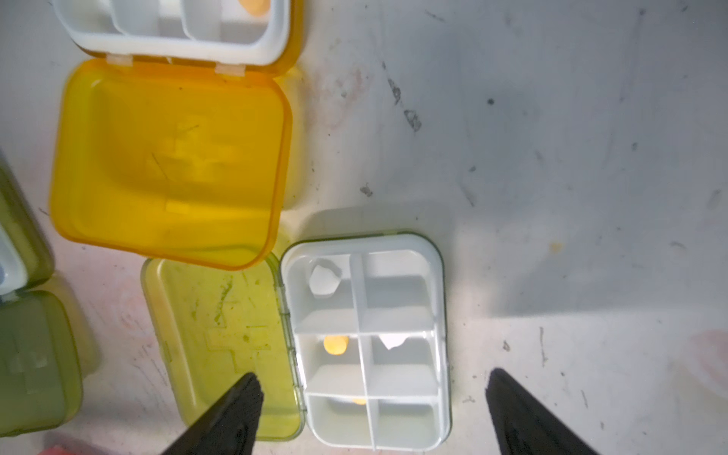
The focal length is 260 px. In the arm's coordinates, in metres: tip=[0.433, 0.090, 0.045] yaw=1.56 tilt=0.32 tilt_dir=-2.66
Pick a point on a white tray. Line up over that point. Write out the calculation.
White tray: pixel (388, 297)
Spot straight below the gripper: (378, 333)
Gap right in the picture: about 0.005 m
Gap up in the picture: about 0.018 m
Picture right, in the arm's axes = (cos(yaw), sin(yaw)) = (cos(1.56), sin(1.56)) = (0.011, 1.000)
Picture up, in the arm's axes = (-sin(yaw), cos(yaw)) = (-1.000, 0.011)
Move = gap right * picture right + gap up * picture up = 0.005 * (0.011, 1.000) + 0.018 * (-1.000, 0.011) = (-0.018, 0.005) m
Goal = tip + move = (0.433, 0.090) + (-0.018, 0.005) = (0.415, 0.095) m
Distance to move = sqrt((-0.018)^2 + 0.005^2) = 0.019 m
Lined up before the move (within 0.02 m)? 0.019 < 0.02, so yes
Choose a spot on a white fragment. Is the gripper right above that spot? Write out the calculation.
White fragment: pixel (324, 280)
Spot straight below the gripper: (378, 333)
Gap right in the picture: about -0.026 m
Gap up in the picture: about 0.025 m
Picture right, in the arm's axes = (cos(yaw), sin(yaw)) = (cos(1.56), sin(1.56)) = (0.011, 1.000)
Picture up, in the arm's axes = (-sin(yaw), cos(yaw)) = (-1.000, 0.011)
Move = gap right * picture right + gap up * picture up = -0.026 * (0.011, 1.000) + 0.025 * (-1.000, 0.011) = (-0.025, -0.026) m
Goal = tip + move = (0.433, 0.090) + (-0.025, -0.026) = (0.408, 0.064) m
Distance to move = sqrt((-0.025)^2 + (-0.026)^2) = 0.036 m
Lined up (within 0.02 m)? 0.036 >= 0.02, so no
